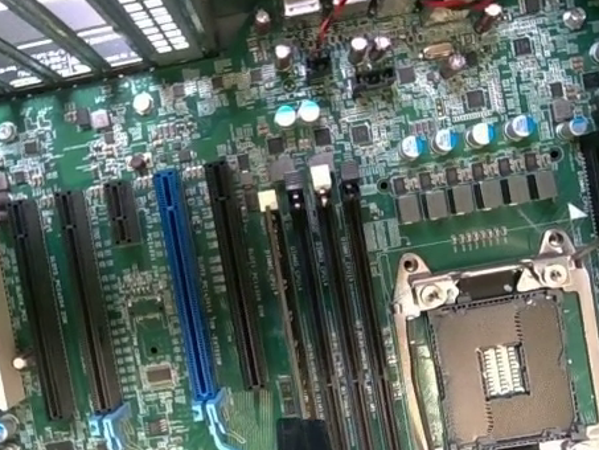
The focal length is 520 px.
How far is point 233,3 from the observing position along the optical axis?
202 millimetres

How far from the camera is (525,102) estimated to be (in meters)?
0.21

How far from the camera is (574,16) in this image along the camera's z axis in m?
0.21

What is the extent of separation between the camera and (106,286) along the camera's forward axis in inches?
8.18

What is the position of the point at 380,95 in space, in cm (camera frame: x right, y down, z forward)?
(3.1, -5.1, 20.9)

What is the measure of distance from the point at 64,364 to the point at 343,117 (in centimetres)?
15.1

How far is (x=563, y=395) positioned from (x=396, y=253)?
0.279ft

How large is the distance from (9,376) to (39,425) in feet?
0.09

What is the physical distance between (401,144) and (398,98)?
2.0 cm

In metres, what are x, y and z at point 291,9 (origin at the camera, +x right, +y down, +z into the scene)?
(-0.003, -0.079, 0.192)

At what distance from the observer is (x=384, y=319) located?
20.8cm

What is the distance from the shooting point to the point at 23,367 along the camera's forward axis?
0.20 m

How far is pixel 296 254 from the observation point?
0.21 metres

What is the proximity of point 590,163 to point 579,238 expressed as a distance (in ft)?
0.10

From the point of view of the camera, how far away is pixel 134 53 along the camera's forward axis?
0.636 feet

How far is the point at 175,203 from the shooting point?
0.20 m

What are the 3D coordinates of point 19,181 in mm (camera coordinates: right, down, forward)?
(-116, -18, 206)

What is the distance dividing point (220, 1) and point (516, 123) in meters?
0.12
